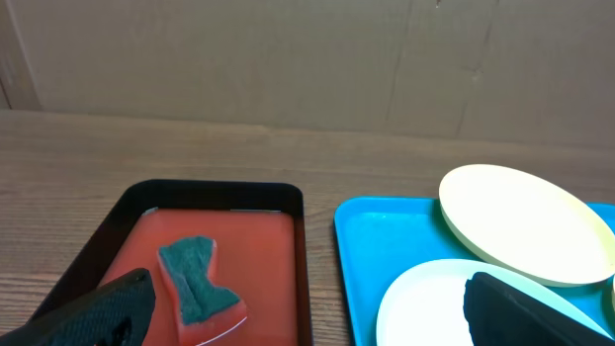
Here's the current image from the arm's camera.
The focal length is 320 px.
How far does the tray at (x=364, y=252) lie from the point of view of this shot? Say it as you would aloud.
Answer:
thirty-three centimetres
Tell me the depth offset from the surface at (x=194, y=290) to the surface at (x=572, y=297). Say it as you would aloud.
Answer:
five centimetres
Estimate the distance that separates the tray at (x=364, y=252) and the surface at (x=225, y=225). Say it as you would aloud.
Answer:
fifteen centimetres
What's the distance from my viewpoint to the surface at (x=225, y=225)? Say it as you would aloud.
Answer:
thirty-six centimetres
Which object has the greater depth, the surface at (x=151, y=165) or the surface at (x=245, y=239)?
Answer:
the surface at (x=151, y=165)
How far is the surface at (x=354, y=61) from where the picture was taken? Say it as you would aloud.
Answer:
fifty-six centimetres
